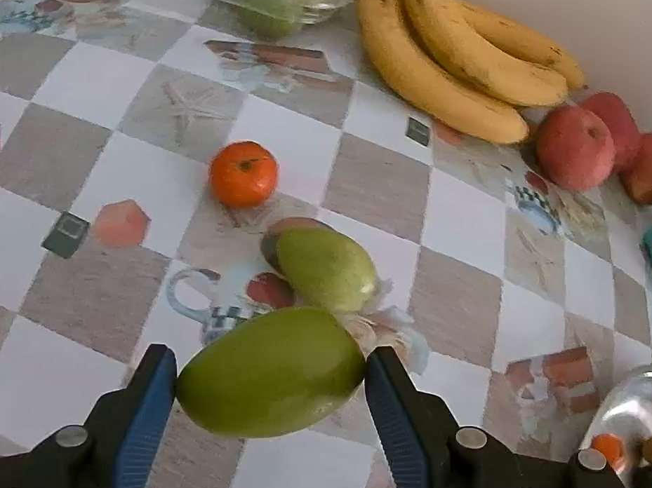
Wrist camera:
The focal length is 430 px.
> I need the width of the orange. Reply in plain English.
It measures about 4 cm.
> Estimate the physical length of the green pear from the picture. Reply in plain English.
Maybe 5 cm.
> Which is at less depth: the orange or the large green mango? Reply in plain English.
It's the large green mango.
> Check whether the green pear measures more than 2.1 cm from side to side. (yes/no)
Yes
